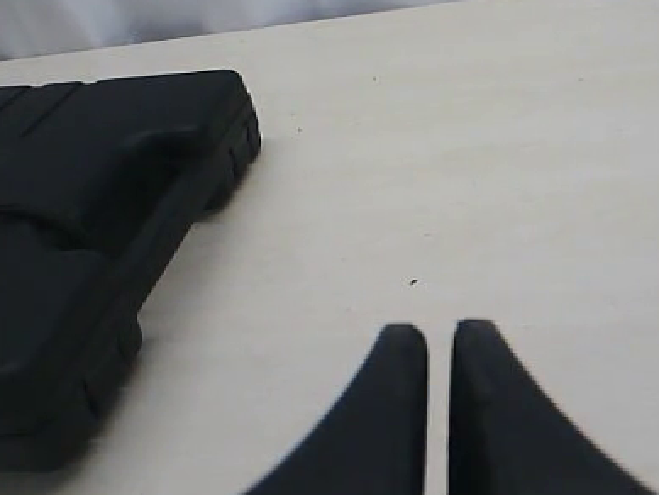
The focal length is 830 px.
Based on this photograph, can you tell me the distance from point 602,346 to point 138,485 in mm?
205

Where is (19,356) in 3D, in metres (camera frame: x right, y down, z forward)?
(-0.119, 0.041, 0.343)

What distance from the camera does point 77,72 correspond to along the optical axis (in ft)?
2.394

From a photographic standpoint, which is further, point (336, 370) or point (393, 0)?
point (393, 0)

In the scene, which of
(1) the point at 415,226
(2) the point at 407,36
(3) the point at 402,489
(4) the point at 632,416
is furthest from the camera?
(2) the point at 407,36

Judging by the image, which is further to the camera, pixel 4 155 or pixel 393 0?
pixel 393 0

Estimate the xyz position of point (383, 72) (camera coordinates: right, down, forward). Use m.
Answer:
(0.040, -0.130, 0.610)

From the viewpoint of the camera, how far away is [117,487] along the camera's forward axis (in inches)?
14.49

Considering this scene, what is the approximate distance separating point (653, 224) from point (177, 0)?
479mm

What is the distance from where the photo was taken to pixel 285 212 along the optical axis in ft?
1.628

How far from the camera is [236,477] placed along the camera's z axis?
35.7 cm

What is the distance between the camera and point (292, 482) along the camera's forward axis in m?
0.077

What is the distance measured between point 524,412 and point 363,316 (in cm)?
32.4

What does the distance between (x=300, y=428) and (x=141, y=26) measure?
49.6 centimetres

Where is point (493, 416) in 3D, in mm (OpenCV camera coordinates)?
(17, 18, 88)

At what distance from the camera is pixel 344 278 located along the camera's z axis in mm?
437

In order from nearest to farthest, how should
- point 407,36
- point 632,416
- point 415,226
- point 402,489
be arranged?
point 402,489
point 632,416
point 415,226
point 407,36

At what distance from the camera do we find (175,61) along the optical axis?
2.309 feet

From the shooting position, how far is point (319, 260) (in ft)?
1.490

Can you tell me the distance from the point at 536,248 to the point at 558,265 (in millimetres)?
18

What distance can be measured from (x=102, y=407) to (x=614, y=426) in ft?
0.714

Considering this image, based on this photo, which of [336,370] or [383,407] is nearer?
[383,407]

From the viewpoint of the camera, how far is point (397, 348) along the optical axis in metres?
0.106
